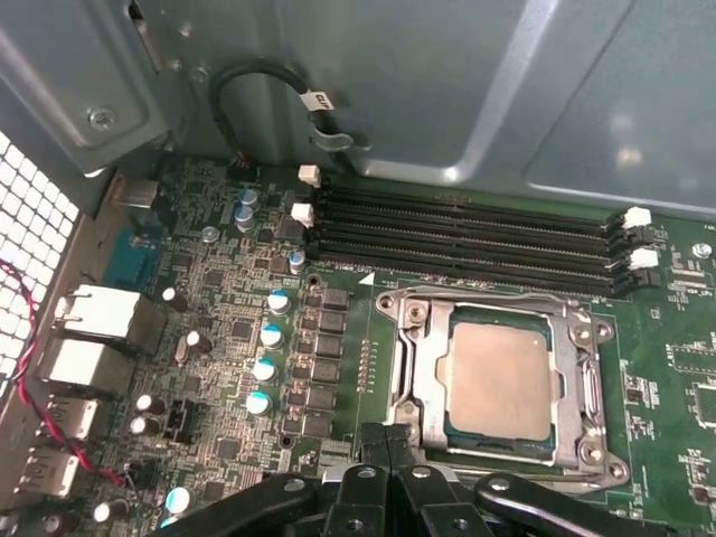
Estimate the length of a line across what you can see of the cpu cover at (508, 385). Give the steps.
Physical size ≈ 8.3 cm
Opposite edges: (392, 377), (601, 393)
Size in the image = √((601 − 392)² + (393 − 377)²) = 210 px
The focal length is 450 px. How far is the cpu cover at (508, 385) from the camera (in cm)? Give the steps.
Depth = focal length × physical size / size in the image = 450 × 8.3 / 210 = 17.8 cm
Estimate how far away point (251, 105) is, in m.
0.182
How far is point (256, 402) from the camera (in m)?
0.164
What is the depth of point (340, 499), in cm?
9.6
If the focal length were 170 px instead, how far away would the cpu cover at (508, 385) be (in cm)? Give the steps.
Depth = focal length × physical size / size in the image = 170 × 8.3 / 210 = 6.7 cm
